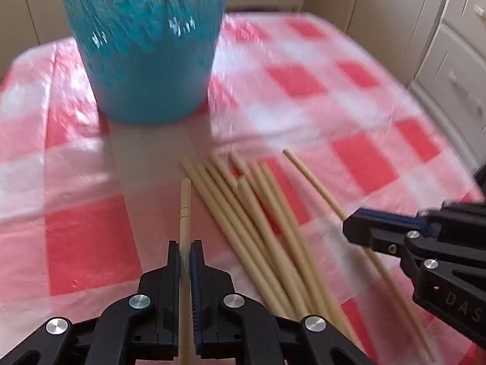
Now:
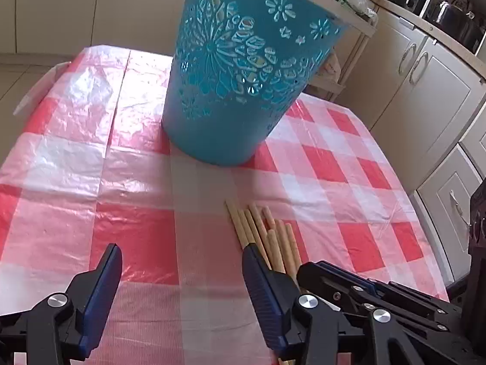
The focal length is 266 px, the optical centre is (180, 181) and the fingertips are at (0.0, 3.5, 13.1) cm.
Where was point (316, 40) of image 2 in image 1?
out of view
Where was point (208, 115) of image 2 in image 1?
[125, 77]
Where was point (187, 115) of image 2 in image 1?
[107, 87]
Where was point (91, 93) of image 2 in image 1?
[23, 104]
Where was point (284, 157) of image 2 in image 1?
[245, 88]
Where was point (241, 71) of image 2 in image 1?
[130, 16]
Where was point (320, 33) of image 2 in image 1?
out of view
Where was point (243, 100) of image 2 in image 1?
[149, 46]
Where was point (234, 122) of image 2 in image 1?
[159, 72]
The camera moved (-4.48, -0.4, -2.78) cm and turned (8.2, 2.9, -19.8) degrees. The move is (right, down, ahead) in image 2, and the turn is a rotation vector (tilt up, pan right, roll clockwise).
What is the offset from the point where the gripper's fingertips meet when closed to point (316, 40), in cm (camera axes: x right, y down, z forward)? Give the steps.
Match in image 1: out of view, so can't triangulate
Depth by eye ≈ 13.6 cm
Right of the camera ≈ 8.7 cm
Down from the camera ≈ -8.9 cm
Offset = (right, down, depth) - fingertips = (8.7, -8.9, 13.6) - (0.0, 3.5, 13.1) = (8.7, -12.4, 0.5) cm
Is that point where the fingertips would close? no
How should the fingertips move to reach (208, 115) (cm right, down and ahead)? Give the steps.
Match in image 1: (125, 77)
Lens distortion: small
Corrected for the turn = (125, 77) rotated by (-8.2, -2.9, 19.8) degrees = (145, 104)
Disparity in x = 145 - 208 = -63 px
Pixels from centre = 145 - 180 = -35 px
Depth = (focal length * move right - pixels from centre * move ahead) / disparity = (266 * (-4.48) - (-35) * (-2.78)) / (-63) = (-1191.68 - 97.3) / (-63) = -1288.98 / (-63) = 20.5 cm
Right of the camera = (x - centre x) * depth / focal length = (208 - 180) * 20.5 / 266 = 2.2 cm
Down from the camera = (y - centre y) * depth / focal length = (115 - 181) * 20.5 / 266 = -5.1 cm
Offset = (right, down, depth) - fingertips = (2.2, -5.1, 20.5) - (0.0, 3.5, 13.1) = (2.2, -8.6, 7.4) cm
Is that point where the fingertips would close? no
